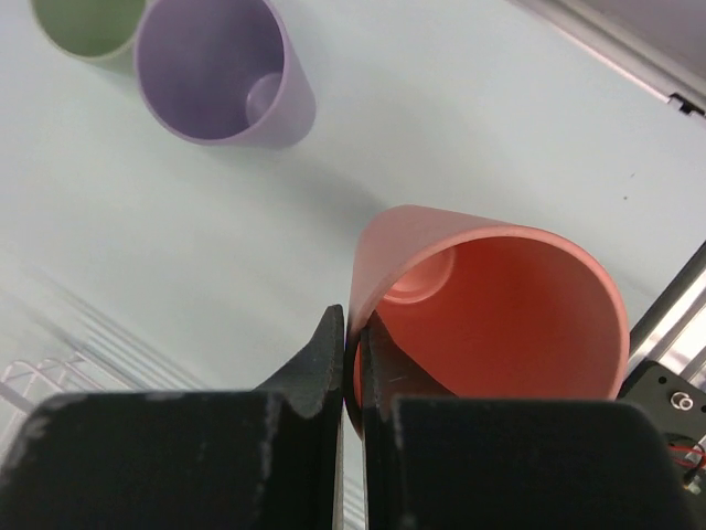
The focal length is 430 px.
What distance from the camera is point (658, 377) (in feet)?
1.12

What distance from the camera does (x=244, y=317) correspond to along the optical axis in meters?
0.38

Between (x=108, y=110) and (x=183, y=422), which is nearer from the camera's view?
(x=183, y=422)

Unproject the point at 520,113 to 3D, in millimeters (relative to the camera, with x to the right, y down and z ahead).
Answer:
(123, -117, 325)

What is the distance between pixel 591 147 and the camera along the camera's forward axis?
323mm

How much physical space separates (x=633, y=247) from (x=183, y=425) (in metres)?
0.38

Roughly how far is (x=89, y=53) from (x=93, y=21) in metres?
0.03

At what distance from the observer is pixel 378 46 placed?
0.33 meters

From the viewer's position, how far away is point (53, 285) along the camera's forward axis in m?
0.40

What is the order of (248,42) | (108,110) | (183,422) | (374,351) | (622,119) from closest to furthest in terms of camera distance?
(183,422) < (374,351) < (248,42) < (622,119) < (108,110)

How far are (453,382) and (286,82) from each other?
17.0 cm

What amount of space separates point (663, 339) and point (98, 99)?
505mm

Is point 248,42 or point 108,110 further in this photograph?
point 108,110

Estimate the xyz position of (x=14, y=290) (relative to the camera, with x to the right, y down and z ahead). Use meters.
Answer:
(-0.324, 0.022, 0.402)

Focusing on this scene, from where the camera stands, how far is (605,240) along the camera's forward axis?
33.4 cm

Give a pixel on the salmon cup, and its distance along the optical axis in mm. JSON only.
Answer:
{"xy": [496, 298], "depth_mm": 198}

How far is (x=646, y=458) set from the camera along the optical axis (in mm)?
32

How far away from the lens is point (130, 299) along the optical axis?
0.39 metres
